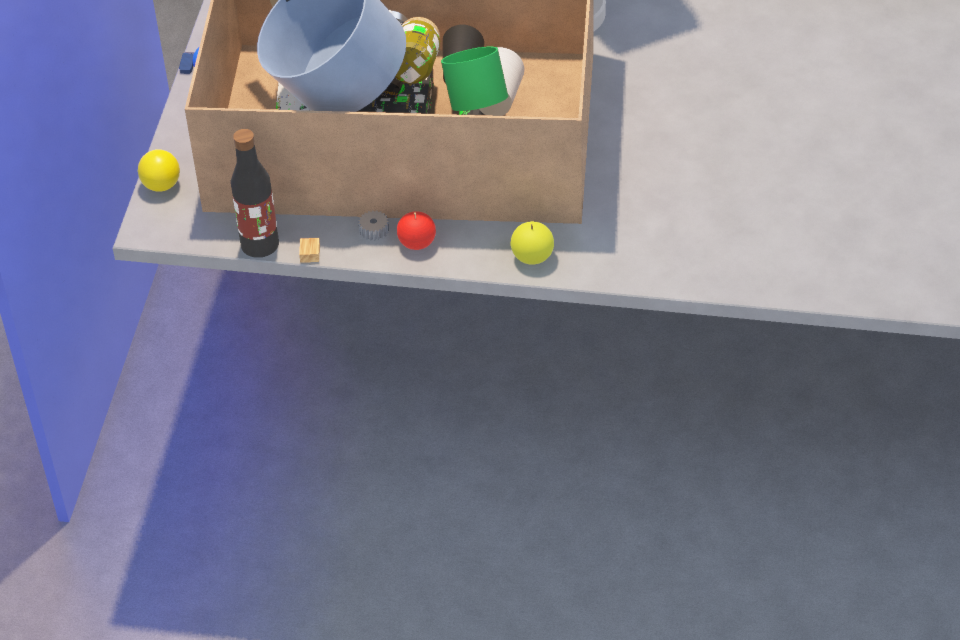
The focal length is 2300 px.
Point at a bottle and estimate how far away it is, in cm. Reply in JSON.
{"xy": [253, 199], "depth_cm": 347.8}
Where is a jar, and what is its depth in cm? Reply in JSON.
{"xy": [419, 50], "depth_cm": 356.4}
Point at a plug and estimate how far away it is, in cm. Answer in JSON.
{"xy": [186, 63], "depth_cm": 386.6}
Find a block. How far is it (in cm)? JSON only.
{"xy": [309, 250], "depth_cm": 355.4}
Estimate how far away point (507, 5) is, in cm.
379.4
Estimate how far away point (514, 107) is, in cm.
377.7
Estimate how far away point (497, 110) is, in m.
3.623
